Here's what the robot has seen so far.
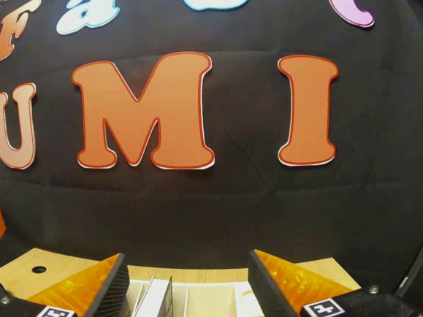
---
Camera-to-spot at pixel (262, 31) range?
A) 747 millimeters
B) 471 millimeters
B)
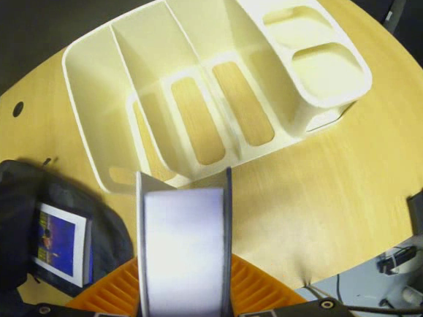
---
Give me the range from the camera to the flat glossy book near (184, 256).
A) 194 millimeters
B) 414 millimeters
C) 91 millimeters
C)
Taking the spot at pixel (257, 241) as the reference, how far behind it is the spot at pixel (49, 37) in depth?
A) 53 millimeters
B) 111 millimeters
B)
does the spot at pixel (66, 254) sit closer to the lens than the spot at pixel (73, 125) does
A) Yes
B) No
A)
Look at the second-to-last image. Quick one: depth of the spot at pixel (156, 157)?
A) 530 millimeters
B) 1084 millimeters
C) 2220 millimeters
A)
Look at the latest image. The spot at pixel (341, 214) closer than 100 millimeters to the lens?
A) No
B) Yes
A)
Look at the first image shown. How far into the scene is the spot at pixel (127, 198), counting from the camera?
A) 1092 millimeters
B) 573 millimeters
B)
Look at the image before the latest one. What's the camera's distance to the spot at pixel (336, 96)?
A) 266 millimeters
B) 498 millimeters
B)
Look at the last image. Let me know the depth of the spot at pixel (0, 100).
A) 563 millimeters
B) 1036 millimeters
A)
